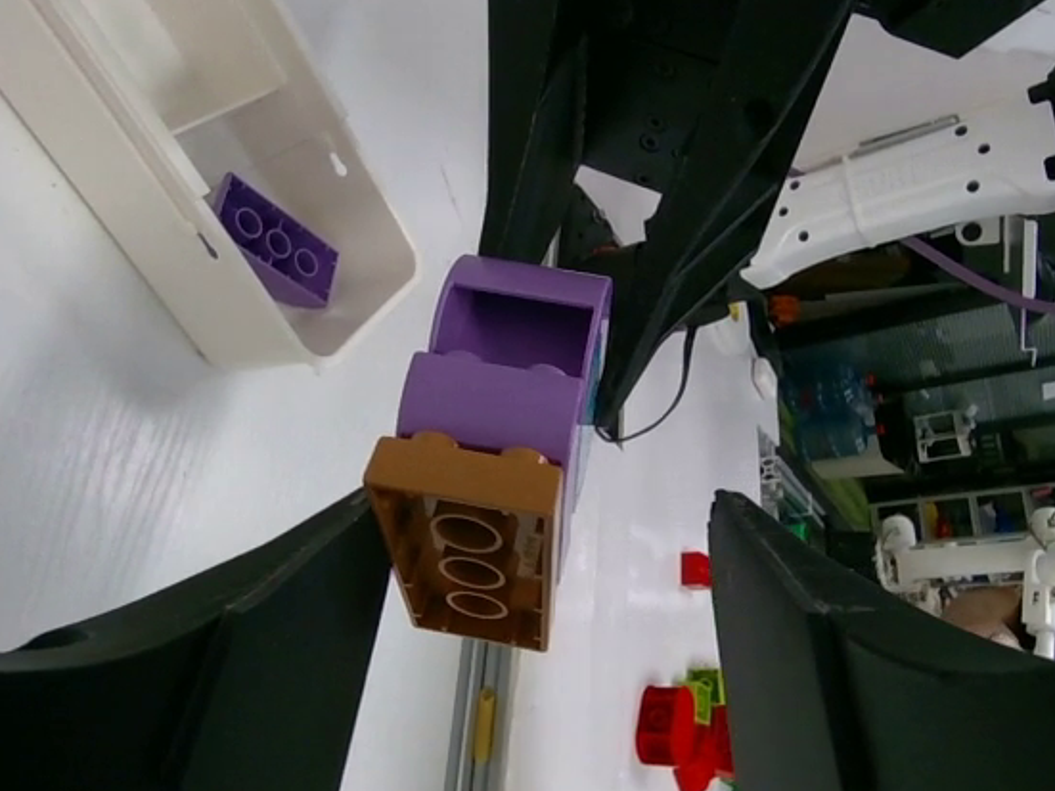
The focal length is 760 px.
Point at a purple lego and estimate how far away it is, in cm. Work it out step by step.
Position in the image: (288, 255)
Opposite edges: (214, 204), (329, 292)
Apparent span = sqrt((329 - 214)**2 + (292 - 204)**2) = 145 px
Physical span ~ 6.4 cm
Distance = focal length * physical span / apparent span = 760 * 6.4 / 145 = 33.5 cm
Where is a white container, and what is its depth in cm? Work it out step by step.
Position in the image: (163, 77)
Opposite edges: (89, 204), (299, 41)
Apparent span = sqrt((299 - 89)**2 + (204 - 41)**2) = 266 px
Physical span ~ 10.8 cm
Distance = focal length * physical span / apparent span = 760 * 10.8 / 266 = 30.9 cm
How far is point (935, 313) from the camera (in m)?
4.03
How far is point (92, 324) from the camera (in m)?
0.28
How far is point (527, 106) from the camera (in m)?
0.16
